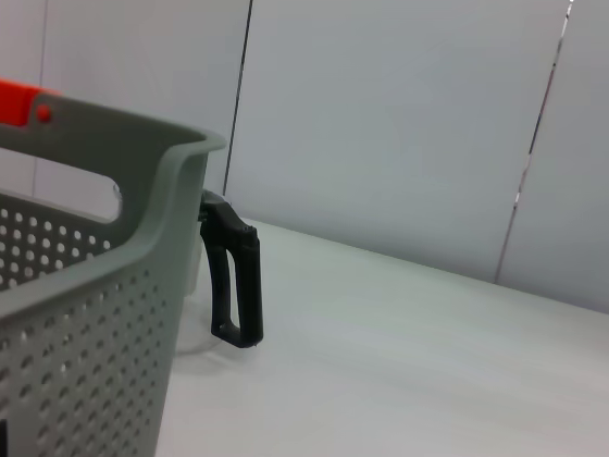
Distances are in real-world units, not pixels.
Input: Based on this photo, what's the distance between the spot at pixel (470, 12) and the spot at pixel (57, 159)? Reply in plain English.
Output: The distance is about 58.8 centimeters.
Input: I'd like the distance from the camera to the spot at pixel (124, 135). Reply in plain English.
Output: Close to 34.7 centimeters.
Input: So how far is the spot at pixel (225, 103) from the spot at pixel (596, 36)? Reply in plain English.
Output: The distance is about 45.6 centimeters.
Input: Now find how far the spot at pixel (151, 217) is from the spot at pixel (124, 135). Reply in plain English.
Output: Looks like 10.5 centimeters.
